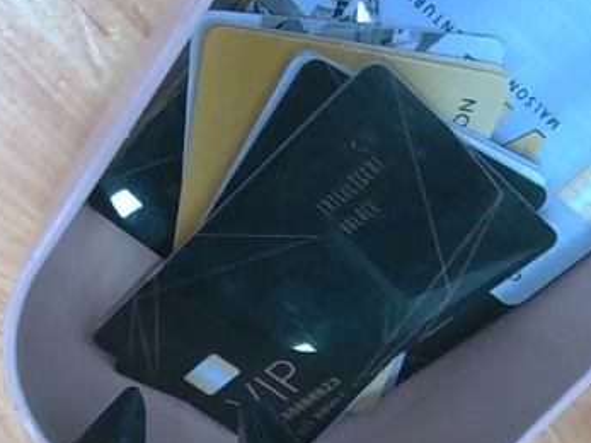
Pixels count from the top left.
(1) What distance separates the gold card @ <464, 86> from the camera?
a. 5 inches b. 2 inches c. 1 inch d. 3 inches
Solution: a
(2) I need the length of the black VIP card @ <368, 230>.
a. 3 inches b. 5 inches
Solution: a
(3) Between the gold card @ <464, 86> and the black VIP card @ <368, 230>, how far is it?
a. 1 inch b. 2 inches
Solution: a
